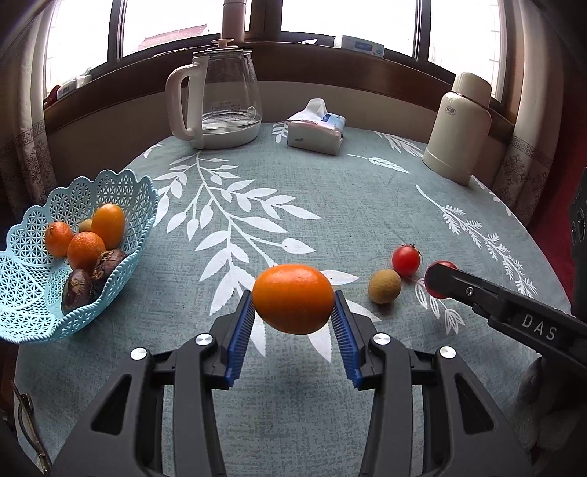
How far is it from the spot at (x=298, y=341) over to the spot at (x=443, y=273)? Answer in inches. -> The Euclidean distance from the spot at (x=298, y=341) to the spot at (x=443, y=273) measures 4.3 inches.
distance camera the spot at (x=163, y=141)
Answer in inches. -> From the look of it, the spot at (x=163, y=141) is 15.5 inches from the camera.
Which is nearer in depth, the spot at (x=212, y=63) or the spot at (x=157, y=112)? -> Between the spot at (x=212, y=63) and the spot at (x=157, y=112), the one more in the foreground is the spot at (x=212, y=63).
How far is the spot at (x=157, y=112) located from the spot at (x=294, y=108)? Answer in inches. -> Straight-line distance, the spot at (x=157, y=112) to the spot at (x=294, y=108): 15.5 inches.
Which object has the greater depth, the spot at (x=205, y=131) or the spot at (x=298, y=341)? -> Between the spot at (x=205, y=131) and the spot at (x=298, y=341), the one lying at greater depth is the spot at (x=205, y=131).
